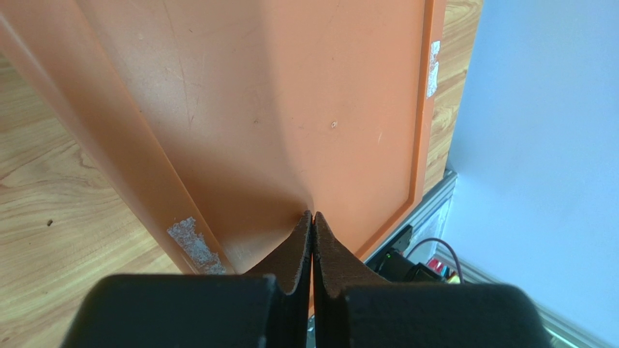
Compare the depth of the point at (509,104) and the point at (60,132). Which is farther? point at (509,104)
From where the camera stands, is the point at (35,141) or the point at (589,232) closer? point at (35,141)
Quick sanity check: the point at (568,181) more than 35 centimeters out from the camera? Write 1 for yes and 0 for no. 1
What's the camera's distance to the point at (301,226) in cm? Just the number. 12.6
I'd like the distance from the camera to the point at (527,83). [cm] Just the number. 56.6
